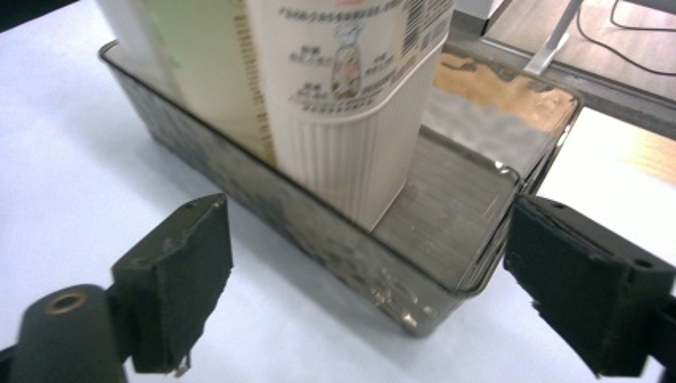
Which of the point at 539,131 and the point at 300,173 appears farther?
the point at 539,131

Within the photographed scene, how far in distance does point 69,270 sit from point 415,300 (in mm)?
211

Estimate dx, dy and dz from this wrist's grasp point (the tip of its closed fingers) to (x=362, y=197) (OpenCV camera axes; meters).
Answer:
(0.004, -0.006, 0.061)

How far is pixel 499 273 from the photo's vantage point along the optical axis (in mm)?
215

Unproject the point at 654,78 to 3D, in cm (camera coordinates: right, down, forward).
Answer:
(124.2, -44.2, 134.4)

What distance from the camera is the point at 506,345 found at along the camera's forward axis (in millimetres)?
191

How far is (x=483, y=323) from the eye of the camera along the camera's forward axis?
198mm

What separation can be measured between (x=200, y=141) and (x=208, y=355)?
120 millimetres

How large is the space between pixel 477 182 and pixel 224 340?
0.656 ft

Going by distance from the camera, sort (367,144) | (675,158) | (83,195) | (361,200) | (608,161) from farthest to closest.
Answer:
(675,158) → (608,161) → (83,195) → (361,200) → (367,144)

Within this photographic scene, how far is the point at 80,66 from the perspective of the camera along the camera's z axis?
33.7 cm

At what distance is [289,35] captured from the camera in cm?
9.9

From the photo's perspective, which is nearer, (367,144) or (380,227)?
(367,144)

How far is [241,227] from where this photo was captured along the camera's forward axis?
23.3 centimetres

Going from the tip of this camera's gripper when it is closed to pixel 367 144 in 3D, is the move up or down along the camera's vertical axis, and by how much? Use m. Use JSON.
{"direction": "up", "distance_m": 0.028}

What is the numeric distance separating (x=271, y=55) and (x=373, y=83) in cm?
3.4

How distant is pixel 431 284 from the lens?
13.4 centimetres

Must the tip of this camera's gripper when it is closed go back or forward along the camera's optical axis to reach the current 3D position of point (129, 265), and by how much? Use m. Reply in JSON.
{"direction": "back", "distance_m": 0.048}

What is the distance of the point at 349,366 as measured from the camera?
7.27 inches

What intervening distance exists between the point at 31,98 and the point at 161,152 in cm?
15.3

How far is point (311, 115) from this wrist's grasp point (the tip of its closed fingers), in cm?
4.0

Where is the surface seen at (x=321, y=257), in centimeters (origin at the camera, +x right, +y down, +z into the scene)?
(-0.9, 3.8, 20.3)

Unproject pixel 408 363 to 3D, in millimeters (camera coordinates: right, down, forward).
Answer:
(39, 92, 186)

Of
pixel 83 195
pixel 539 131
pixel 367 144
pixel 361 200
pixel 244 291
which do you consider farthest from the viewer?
pixel 83 195

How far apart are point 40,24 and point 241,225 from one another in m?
0.363

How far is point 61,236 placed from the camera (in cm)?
22.8

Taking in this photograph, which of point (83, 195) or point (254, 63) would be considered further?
point (83, 195)
